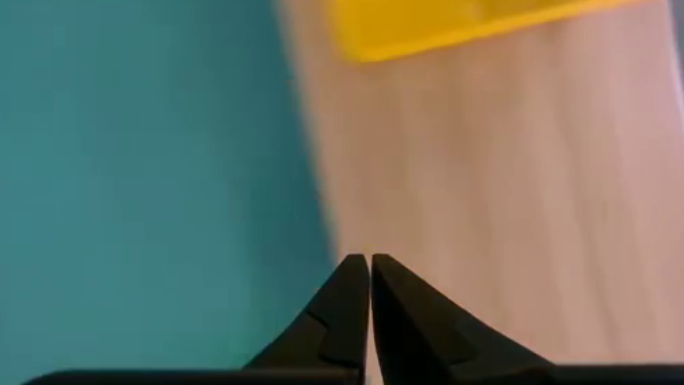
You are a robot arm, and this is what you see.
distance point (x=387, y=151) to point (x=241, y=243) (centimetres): 10.1
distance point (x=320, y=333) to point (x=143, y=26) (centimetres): 25.0
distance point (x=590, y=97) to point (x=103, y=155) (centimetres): 27.3
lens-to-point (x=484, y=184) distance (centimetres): 24.3
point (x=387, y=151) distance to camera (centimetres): 23.7
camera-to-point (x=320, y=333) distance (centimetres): 6.7
